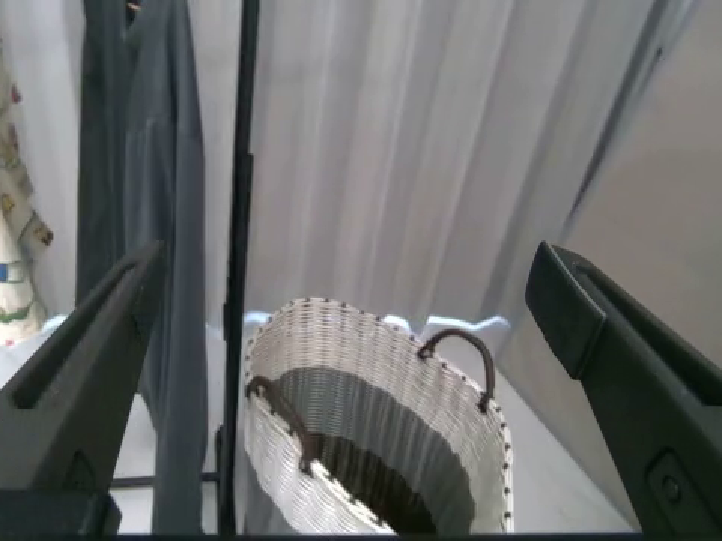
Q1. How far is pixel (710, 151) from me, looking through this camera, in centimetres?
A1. 112.7cm

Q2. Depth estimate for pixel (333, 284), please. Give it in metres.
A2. 1.527m

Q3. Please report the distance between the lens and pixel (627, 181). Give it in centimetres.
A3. 130.5cm

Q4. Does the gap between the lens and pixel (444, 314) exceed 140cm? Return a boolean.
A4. true

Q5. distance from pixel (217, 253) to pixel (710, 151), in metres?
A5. 1.210m

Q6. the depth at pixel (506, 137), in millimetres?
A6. 1412mm

